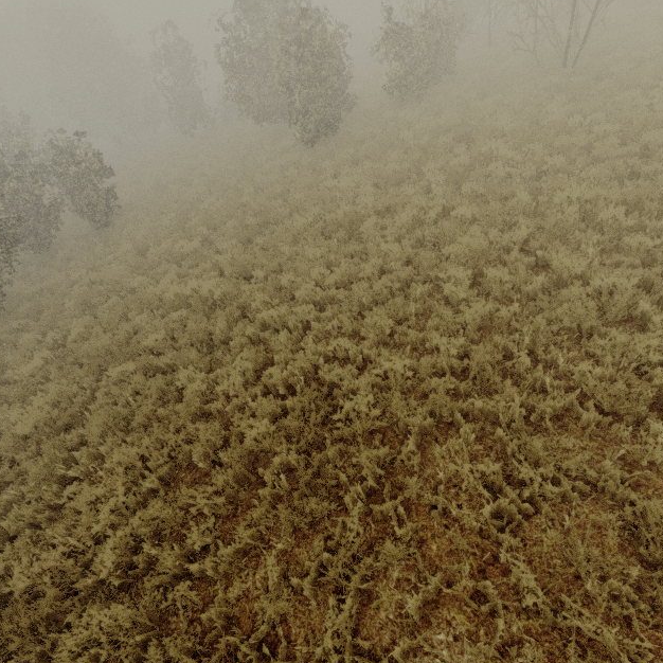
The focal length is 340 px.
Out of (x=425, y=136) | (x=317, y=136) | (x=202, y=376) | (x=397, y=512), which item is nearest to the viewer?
(x=397, y=512)

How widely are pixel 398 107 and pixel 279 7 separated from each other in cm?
955

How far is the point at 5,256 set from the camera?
1107 cm

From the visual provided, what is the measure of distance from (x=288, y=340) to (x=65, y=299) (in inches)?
383

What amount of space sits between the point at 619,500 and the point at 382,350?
3.43m

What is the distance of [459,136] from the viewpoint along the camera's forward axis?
11673 mm

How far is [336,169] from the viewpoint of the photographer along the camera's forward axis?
42.2 feet

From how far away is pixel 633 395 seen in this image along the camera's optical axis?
3.87 meters

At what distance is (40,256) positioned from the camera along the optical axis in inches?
612

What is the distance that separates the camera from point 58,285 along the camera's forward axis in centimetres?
1268

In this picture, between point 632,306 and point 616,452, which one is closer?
point 616,452

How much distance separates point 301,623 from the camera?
368 cm

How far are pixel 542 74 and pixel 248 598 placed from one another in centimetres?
1907

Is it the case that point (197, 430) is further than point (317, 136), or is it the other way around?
point (317, 136)

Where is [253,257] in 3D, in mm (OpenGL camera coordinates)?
(-2164, 2045, -9379)

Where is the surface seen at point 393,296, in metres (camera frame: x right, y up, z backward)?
(1.31, 0.75, -7.18)

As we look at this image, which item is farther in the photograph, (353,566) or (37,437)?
(37,437)

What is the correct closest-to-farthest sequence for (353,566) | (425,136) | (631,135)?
1. (353,566)
2. (631,135)
3. (425,136)

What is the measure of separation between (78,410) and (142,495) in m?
2.85

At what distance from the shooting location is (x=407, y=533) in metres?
3.89

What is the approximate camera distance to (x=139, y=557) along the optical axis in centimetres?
449

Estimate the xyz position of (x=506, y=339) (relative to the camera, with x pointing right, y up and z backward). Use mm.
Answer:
(2654, -119, -5155)
